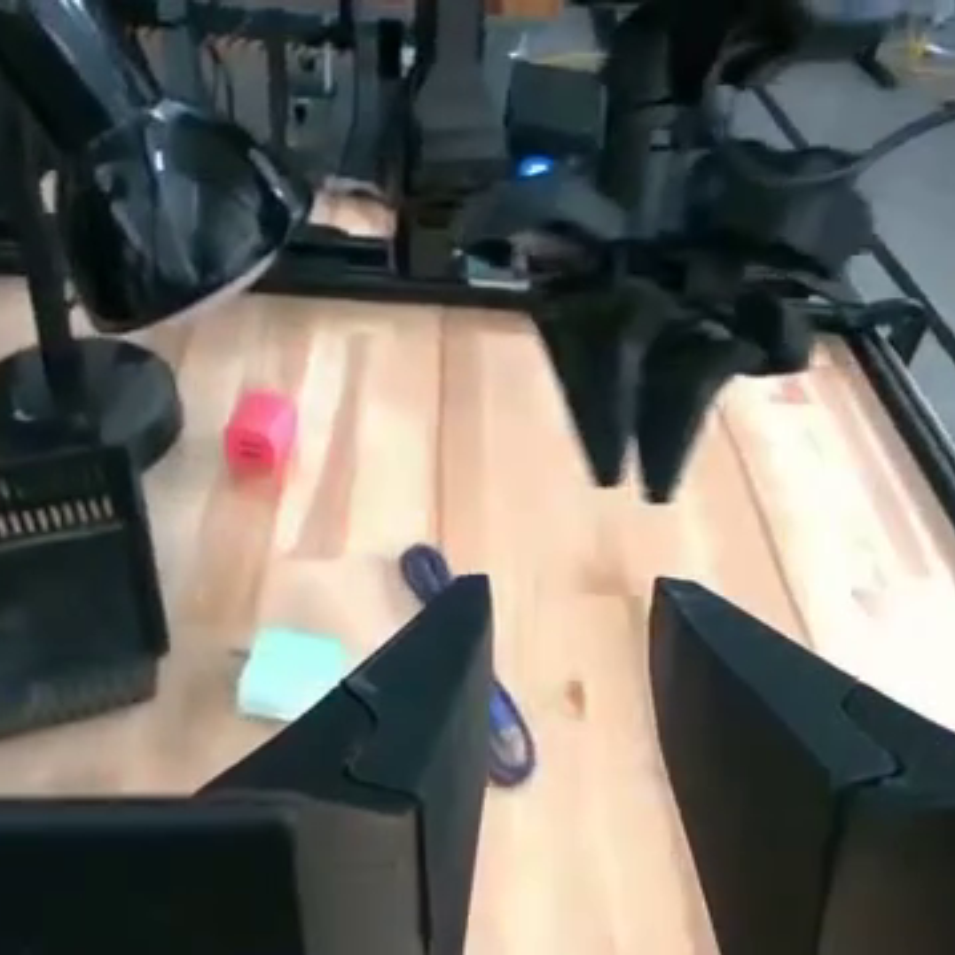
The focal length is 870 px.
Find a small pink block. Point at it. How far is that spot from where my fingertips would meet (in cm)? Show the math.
Where the fingertips would meet: pixel (590, 619), depth ≈ 10.9 cm
Small pink block: pixel (262, 434), depth ≈ 52.4 cm
Ahead = object depth - fingertip depth = 52.4 - 10.9 = 41.5 cm
Right of the fingertips ≈ -15.8 cm
Down from the fingertips ≈ -4.0 cm
Distance = √(ahead² + right² + down²) = √(41.5² + (-15.8)² + (-4.0)²) = 44.6 cm
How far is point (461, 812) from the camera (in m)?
0.078
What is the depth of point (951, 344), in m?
2.381
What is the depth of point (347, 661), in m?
0.430
